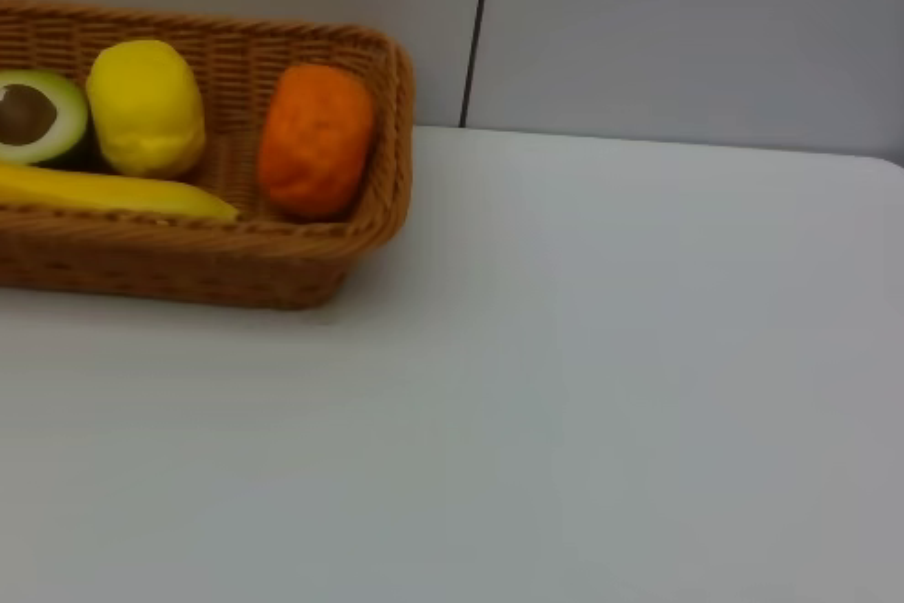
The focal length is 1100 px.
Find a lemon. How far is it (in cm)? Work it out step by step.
Location: (143, 88)
Endpoints: (131, 43), (164, 178)
Size in pixels = √((164 - 131)² + (178 - 43)²) = 139 px
True size ≈ 7.2 cm
Depth = focal length · true size / size in pixels = 1100 · 7.2 / 139 = 57.0 cm
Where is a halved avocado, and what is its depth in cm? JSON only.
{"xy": [22, 116], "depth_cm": 55.8}
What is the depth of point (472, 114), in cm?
67.2
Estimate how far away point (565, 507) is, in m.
0.480
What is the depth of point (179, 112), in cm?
55.5
